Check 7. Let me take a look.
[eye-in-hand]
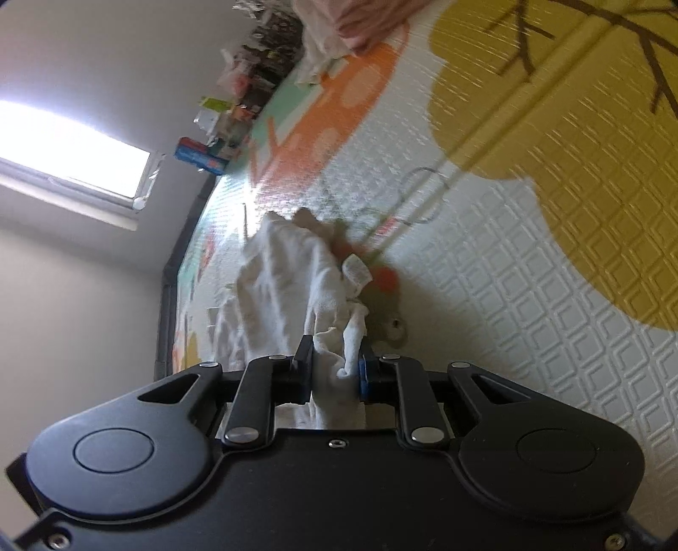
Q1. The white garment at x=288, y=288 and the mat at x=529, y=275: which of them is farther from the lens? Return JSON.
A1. {"result": "white garment"}

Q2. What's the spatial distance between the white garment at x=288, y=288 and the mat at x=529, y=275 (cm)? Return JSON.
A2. {"result_cm": 15.2}

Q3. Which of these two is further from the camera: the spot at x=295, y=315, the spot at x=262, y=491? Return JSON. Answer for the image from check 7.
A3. {"result": "spot at x=295, y=315"}

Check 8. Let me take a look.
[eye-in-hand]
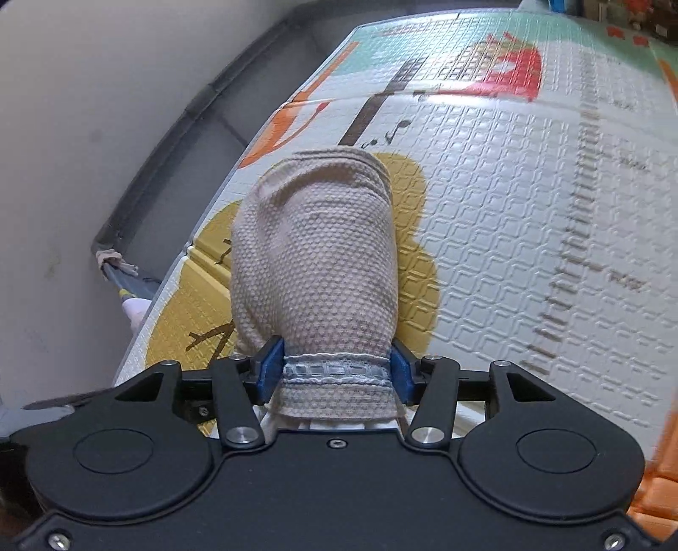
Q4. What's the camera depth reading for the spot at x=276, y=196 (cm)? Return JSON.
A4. {"result_cm": 17.0}

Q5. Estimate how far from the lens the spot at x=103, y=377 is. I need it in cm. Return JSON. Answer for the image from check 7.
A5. {"result_cm": 126.7}

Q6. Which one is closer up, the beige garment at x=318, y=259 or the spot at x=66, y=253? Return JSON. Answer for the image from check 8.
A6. {"result": "beige garment at x=318, y=259"}

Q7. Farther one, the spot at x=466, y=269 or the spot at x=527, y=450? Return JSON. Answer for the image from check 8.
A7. {"result": "spot at x=466, y=269"}

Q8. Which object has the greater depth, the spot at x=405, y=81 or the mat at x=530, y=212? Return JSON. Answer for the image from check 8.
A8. {"result": "spot at x=405, y=81"}

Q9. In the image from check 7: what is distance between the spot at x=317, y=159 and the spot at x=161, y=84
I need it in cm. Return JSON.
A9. {"result_cm": 130.4}

